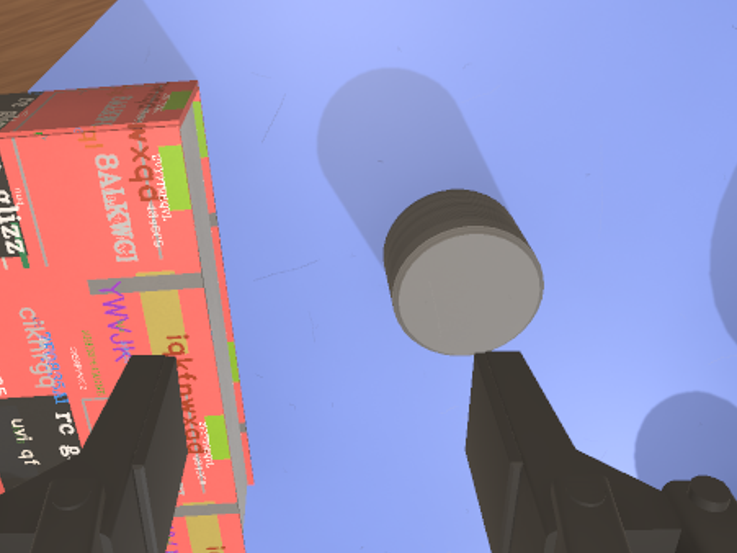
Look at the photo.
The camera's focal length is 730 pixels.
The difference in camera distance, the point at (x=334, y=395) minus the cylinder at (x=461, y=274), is 47mm.
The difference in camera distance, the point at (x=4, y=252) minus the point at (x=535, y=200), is -42mm.
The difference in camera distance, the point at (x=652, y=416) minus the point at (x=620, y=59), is 58mm.
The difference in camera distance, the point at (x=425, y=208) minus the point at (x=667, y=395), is -48mm.
